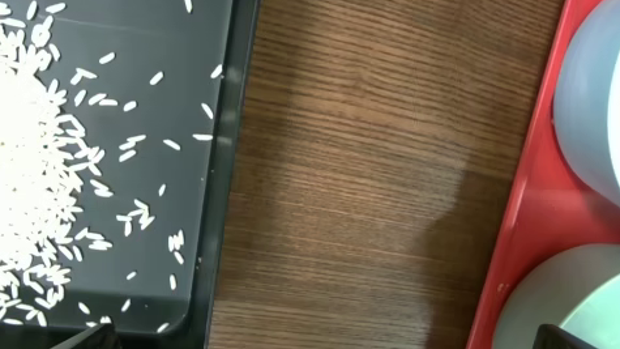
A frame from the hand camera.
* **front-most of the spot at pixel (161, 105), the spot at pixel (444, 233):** spot at pixel (161, 105)
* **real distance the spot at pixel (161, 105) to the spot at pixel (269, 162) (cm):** 5
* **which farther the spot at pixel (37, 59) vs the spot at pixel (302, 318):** spot at pixel (302, 318)
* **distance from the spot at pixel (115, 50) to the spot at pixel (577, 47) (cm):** 18
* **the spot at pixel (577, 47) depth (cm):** 17
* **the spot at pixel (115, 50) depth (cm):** 16
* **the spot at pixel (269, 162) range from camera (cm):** 18
